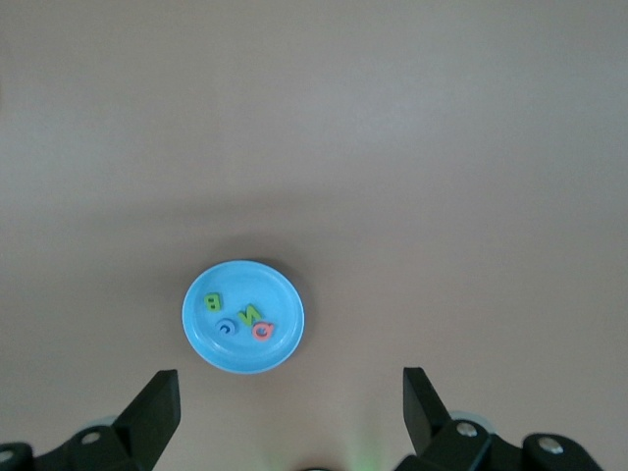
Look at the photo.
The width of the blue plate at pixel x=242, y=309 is 196 mm.
